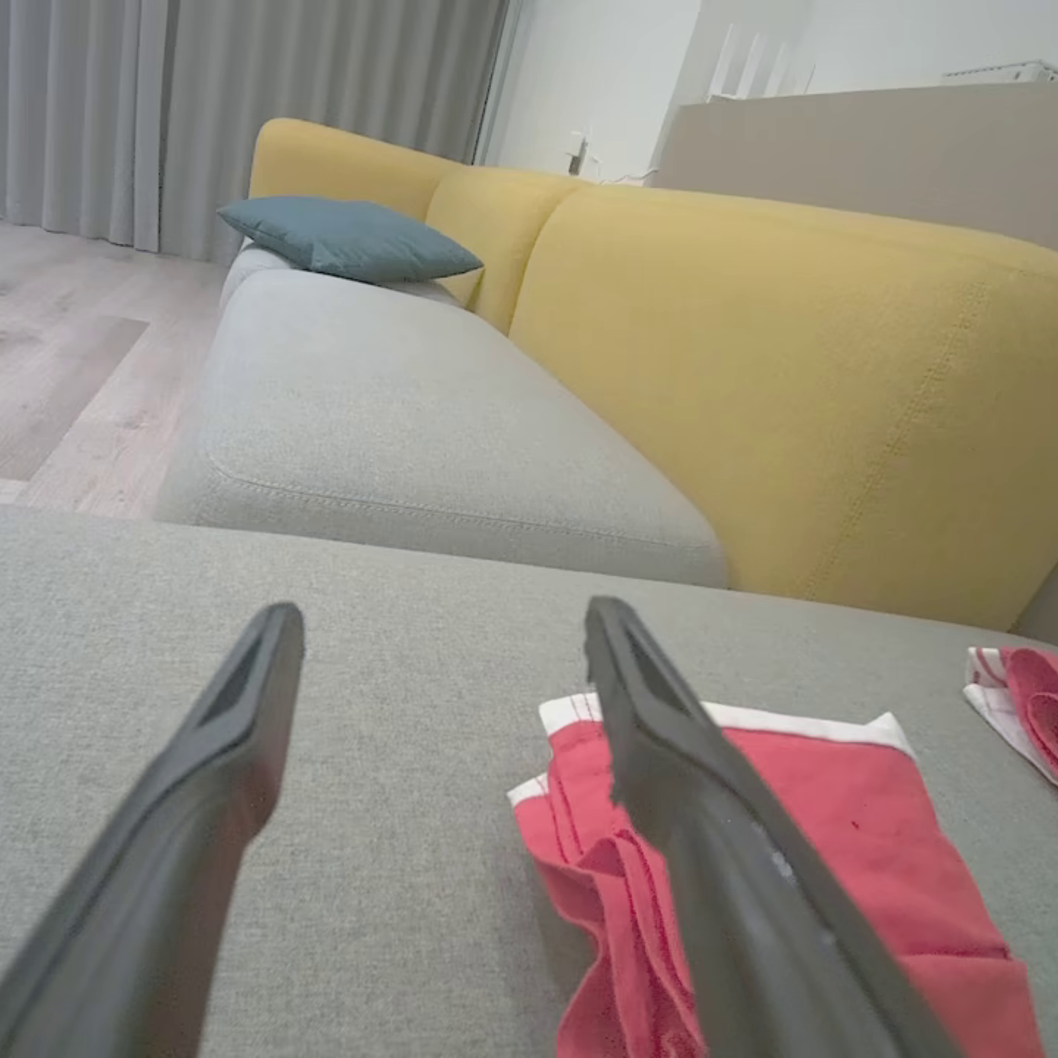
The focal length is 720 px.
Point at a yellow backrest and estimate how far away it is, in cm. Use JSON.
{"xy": [873, 376], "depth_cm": 65.1}
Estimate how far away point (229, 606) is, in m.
0.356
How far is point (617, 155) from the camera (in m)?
1.928
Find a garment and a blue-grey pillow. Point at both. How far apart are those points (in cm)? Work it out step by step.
Garment: pixel (833, 766), depth ≈ 24.3 cm
Blue-grey pillow: pixel (351, 240), depth ≈ 158.7 cm
Gap in the image plane ≈ 84.7 cm
Depth gap = 158.7 − 24.3 = 134.4 cm
Distance = √(gap in the image plane² + depth gap²) = √(84.7² + 134.4²) = 158.9 cm
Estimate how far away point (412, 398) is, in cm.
78.3
